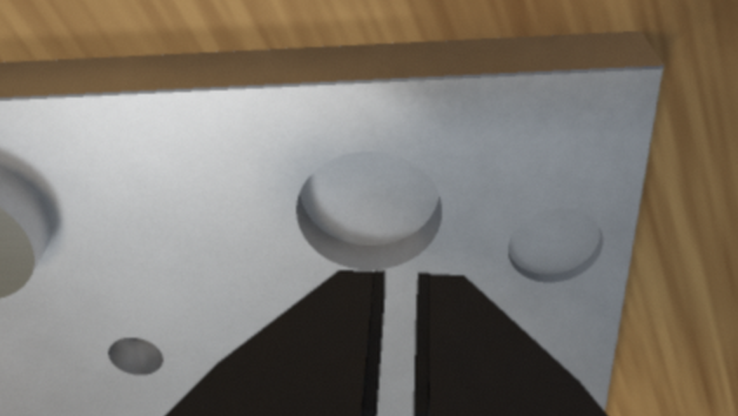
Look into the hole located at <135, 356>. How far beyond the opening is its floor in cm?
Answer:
1.1
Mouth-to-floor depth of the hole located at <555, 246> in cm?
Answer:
0.3
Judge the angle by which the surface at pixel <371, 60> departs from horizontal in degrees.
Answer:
90
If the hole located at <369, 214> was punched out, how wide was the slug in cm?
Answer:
3.3
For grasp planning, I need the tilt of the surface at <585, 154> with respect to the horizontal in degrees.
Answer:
0
